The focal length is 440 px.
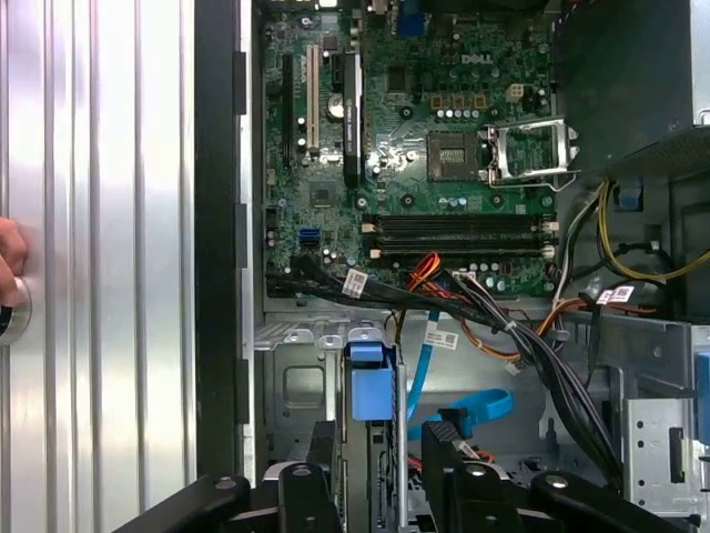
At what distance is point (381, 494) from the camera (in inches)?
9.09

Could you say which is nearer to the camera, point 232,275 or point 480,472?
point 480,472

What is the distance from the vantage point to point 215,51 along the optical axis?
0.211m

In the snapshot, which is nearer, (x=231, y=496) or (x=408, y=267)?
(x=231, y=496)

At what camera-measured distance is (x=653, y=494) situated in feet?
0.733

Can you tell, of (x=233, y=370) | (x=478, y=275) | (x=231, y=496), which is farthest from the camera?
(x=478, y=275)

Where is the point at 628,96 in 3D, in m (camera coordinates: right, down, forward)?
(0.180, -0.114, 0.284)

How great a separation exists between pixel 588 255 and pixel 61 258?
0.460 metres

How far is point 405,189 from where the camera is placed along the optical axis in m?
0.370

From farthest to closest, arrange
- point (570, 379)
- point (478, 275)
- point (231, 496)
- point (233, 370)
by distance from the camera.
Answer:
point (478, 275) → point (570, 379) → point (233, 370) → point (231, 496)

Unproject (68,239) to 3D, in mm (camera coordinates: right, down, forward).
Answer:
(-250, -28, 383)

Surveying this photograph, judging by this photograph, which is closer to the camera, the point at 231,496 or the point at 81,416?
the point at 231,496

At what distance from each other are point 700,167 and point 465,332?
20.7cm

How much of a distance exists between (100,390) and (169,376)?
62mm

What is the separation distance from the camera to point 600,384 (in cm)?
36.8

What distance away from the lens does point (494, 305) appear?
310mm

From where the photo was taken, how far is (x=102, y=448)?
38.2 centimetres

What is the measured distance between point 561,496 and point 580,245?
325mm

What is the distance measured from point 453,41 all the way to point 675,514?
360mm

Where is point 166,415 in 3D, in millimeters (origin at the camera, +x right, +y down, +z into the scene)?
(-162, 126, 383)

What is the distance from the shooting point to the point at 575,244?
37.6 cm

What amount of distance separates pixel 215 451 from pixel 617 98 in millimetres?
330

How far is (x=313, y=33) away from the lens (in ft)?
1.218
